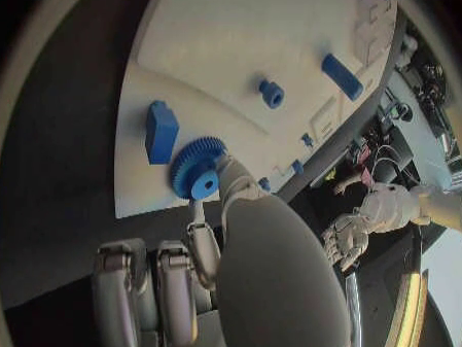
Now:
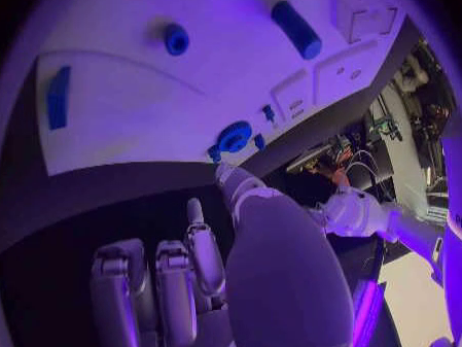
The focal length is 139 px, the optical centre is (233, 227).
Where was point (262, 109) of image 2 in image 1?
[302, 138]
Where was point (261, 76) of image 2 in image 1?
[305, 112]
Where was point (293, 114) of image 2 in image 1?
[324, 135]
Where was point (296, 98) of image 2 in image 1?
[327, 121]
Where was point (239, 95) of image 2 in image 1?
[288, 131]
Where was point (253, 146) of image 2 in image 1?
[291, 171]
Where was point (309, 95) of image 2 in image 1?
[336, 115]
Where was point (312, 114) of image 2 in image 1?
[337, 129]
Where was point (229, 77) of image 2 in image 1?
[286, 118]
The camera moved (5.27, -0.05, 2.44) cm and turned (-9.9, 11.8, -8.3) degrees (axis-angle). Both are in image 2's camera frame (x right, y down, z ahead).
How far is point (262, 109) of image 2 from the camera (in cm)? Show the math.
Match in image 1: (302, 138)
Lens distortion: too large to triangulate
Estimated depth ~ 18.3 cm
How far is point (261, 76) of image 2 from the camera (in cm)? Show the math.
Match in image 1: (305, 112)
Lens distortion: too large to triangulate
Estimated depth ~ 11.7 cm
